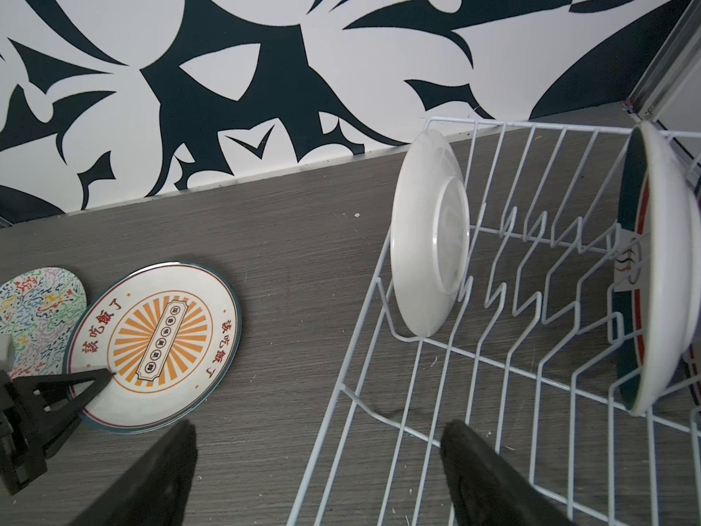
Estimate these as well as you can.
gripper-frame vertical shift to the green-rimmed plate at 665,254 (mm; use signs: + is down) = -25
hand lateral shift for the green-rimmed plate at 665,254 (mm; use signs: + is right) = +179
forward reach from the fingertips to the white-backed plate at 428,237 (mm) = 154
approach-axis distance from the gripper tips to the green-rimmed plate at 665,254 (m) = 0.075
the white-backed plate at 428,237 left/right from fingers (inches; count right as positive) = +3.4
